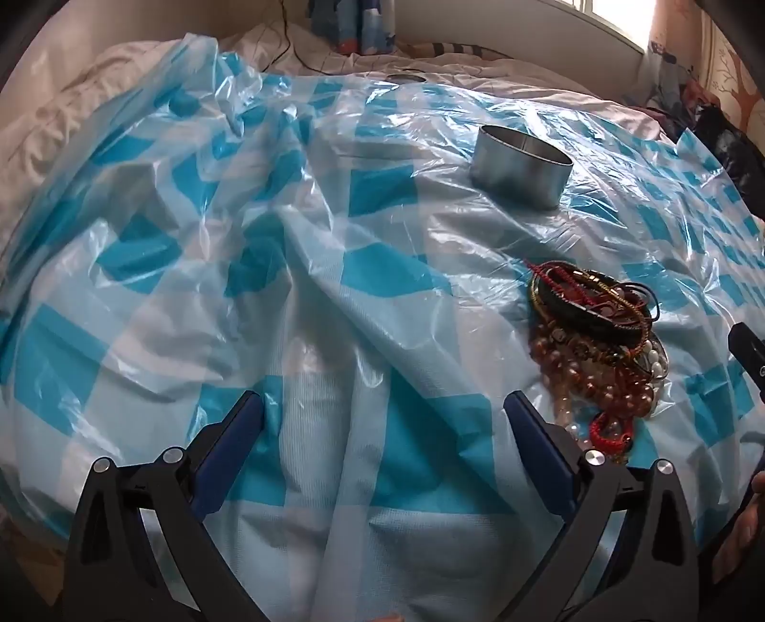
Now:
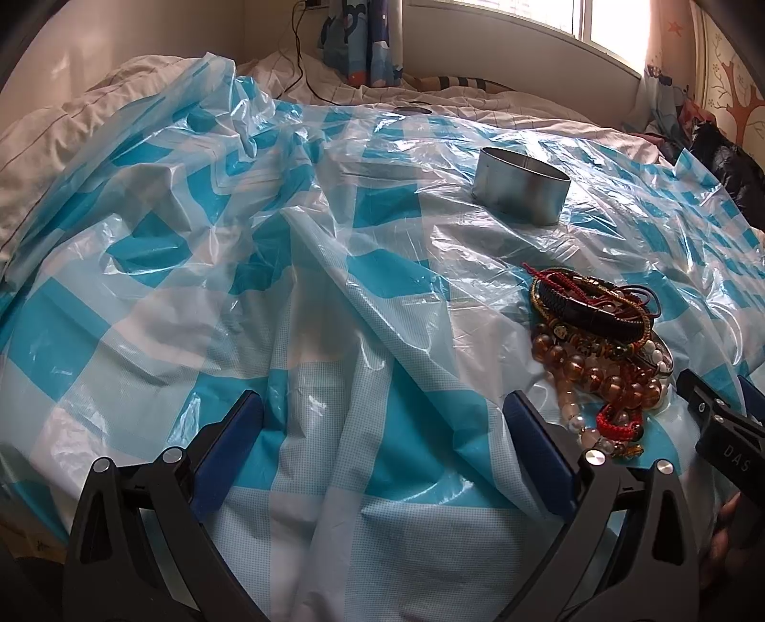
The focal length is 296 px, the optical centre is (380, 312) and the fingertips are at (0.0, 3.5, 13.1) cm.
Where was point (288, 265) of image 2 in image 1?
[283, 266]
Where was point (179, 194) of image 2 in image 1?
[165, 190]
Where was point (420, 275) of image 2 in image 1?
[417, 272]
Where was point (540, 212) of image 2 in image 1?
[541, 197]
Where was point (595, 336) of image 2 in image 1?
[592, 340]
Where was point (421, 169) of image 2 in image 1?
[417, 147]
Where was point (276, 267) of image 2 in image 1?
[270, 267]
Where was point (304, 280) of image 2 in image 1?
[300, 284]
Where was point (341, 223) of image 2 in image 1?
[335, 213]
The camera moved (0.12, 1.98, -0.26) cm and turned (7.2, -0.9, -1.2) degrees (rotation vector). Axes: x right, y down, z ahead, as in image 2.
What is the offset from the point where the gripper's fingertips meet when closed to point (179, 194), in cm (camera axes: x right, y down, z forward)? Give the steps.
Match in image 1: (165, 190)
Lens distortion: too large to triangulate
Estimated depth ≈ 18.5 cm
Right of the camera ≈ -16.3 cm
Down from the camera ≈ -9.6 cm
Offset = (right, down, depth) − fingertips = (-16.3, -9.6, 18.5) − (0.0, 3.5, 13.1) = (-16.3, -13.1, 5.4) cm
If I closed now, would that point be between the fingertips? no
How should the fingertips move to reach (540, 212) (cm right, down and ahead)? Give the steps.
Match in image 1: (541, 197)
Lens distortion: too large to triangulate
Estimated depth ≈ 22.7 cm
Right of the camera ≈ 14.4 cm
Down from the camera ≈ -9.0 cm
Offset = (right, down, depth) − fingertips = (14.4, -9.0, 22.7) − (0.0, 3.5, 13.1) = (14.4, -12.5, 9.6) cm
If I closed now, would that point be between the fingertips? no
